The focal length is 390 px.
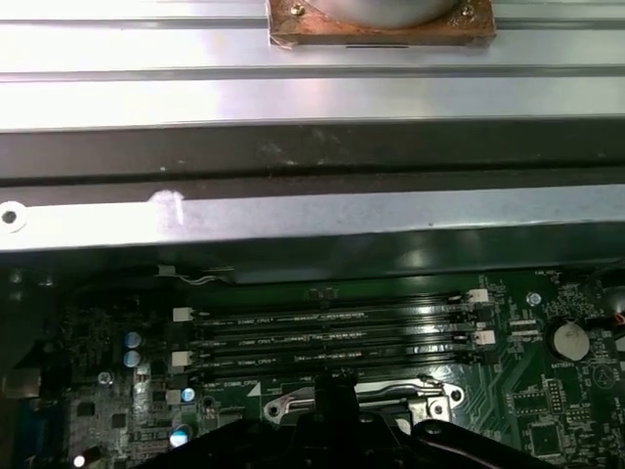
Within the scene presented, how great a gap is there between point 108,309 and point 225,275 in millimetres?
65

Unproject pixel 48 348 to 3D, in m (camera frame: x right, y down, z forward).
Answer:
(-0.129, 0.053, 0.188)

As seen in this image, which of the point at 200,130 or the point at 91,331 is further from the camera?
the point at 91,331

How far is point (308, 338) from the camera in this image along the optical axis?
0.663 feet

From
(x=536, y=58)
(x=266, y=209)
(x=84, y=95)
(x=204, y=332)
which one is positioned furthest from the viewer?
(x=536, y=58)

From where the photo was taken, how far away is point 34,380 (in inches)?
6.56

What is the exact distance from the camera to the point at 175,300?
20.3 cm

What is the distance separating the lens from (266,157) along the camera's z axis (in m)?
0.06

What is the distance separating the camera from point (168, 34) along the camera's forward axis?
0.839 feet

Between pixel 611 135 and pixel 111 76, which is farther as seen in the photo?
pixel 111 76

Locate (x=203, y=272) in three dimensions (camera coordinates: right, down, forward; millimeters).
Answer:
(-51, 15, 183)

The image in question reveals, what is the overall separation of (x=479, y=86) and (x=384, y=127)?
24.2 centimetres

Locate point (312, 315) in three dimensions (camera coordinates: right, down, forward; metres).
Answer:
(0.001, 0.040, 0.205)

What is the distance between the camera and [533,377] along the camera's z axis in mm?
207

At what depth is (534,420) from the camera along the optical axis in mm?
202

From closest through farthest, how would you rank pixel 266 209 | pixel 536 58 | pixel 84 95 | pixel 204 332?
pixel 266 209
pixel 204 332
pixel 84 95
pixel 536 58

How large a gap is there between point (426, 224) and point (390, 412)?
16.1 centimetres

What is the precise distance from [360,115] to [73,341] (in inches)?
8.30

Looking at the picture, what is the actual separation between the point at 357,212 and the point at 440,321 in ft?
0.54

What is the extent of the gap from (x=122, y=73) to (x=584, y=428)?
33.9 cm

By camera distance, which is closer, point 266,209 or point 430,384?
point 266,209

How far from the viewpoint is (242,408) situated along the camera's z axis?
0.633 feet

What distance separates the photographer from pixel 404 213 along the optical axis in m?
0.06
